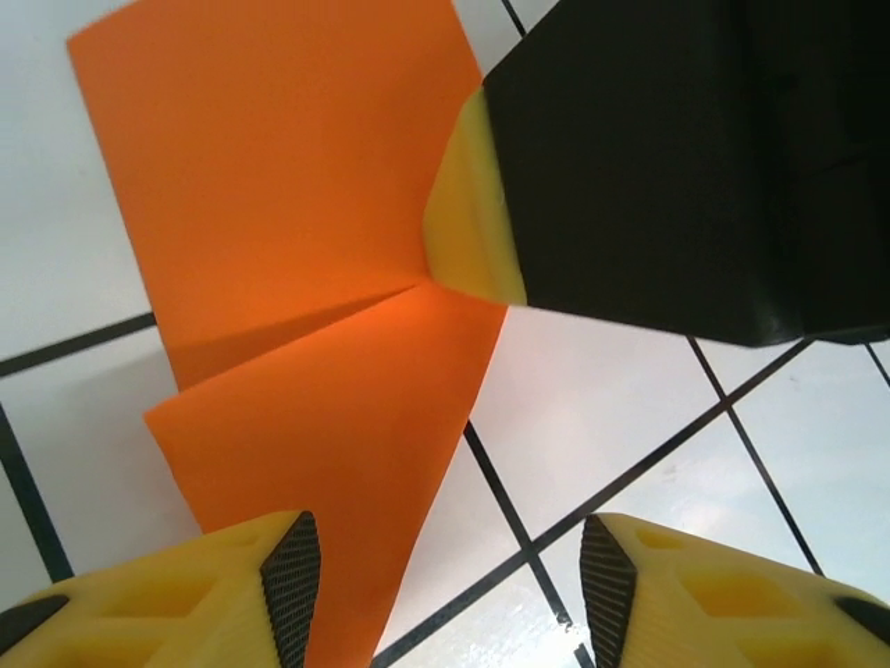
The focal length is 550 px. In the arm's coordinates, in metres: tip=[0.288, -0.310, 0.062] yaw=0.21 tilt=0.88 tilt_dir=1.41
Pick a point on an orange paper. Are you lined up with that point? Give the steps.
Orange paper: pixel (341, 423)
Spot straight below the gripper: (363, 535)
Offset right in the image ≈ -0.008 m
Offset up in the image ≈ 0.027 m
Image right, in the arm's axes = (cos(yaw), sin(yaw)) = (cos(0.21), sin(0.21)) = (0.978, 0.208)
Image up, in the arm's axes = (-sin(yaw), cos(yaw)) = (-0.208, 0.978)
Move = offset right × image right + offset up × image up = -0.008 × (0.978, 0.208) + 0.027 × (-0.208, 0.978) = (-0.013, 0.025) m
New position = tip + move = (0.288, -0.310) + (-0.013, 0.025) = (0.275, -0.285) m
Distance to move = √((-0.013)² + 0.025²) = 0.028 m
Lined up (within 0.02 m)? 0.028 ≥ 0.02, so no
